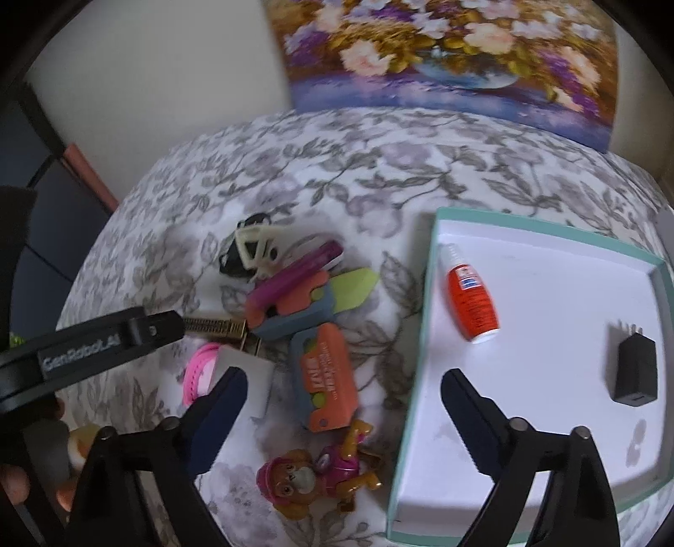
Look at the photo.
| depth of point (x=287, y=95) | 41.1 cm. |
| farther object (point (x=165, y=464) | the tray at (x=424, y=336)) | The tray at (x=424, y=336). |
| point (x=322, y=344) camera depth | 16.4 cm. |
| point (x=144, y=414) range from camera | 18.8 cm. |
| point (x=317, y=134) behind point (x=296, y=481) (depth) | 21.9 cm. |
